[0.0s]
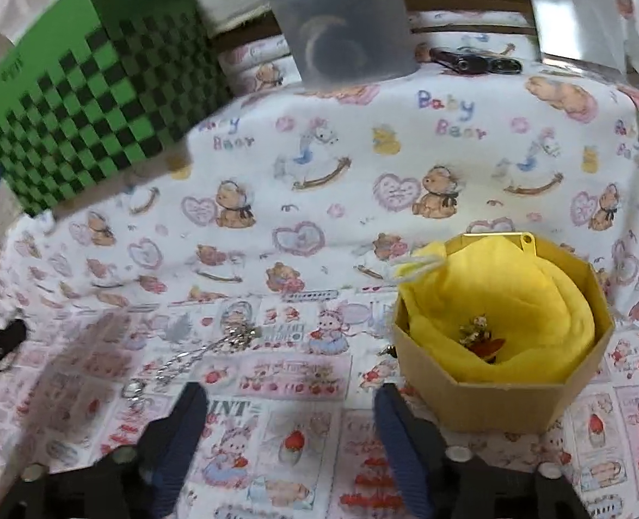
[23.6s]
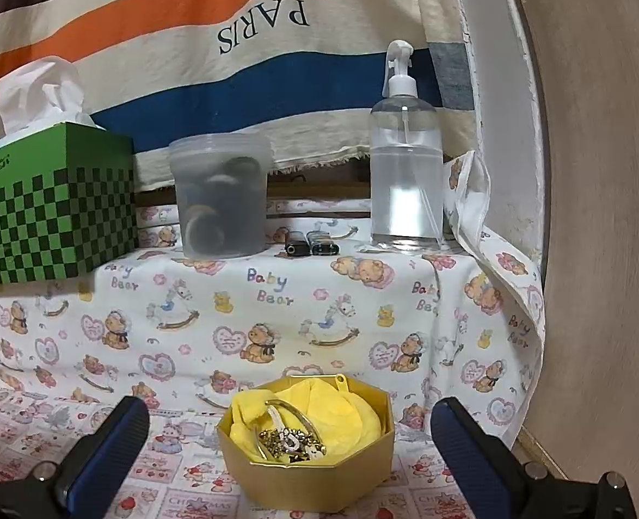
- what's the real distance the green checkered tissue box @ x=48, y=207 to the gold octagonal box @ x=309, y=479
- approx. 11.2 inches
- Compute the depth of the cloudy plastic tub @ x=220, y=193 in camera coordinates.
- approx. 10.4 inches
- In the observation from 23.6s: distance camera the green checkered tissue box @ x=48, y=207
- approx. 8.2 inches
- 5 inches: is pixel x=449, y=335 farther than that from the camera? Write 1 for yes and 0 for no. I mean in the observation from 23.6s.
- 1
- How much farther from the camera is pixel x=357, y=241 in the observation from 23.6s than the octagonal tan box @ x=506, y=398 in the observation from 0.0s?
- 8.1 inches
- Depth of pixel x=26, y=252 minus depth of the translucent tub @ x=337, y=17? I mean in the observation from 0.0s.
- approx. 4.9 inches
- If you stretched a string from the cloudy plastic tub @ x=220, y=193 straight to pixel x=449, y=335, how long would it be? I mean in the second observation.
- approx. 8.7 inches
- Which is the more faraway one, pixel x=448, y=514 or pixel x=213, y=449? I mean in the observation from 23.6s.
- pixel x=213, y=449
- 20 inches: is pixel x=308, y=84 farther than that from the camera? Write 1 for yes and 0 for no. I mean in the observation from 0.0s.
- 0
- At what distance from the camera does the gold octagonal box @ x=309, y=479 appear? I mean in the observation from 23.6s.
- approx. 6.2 inches
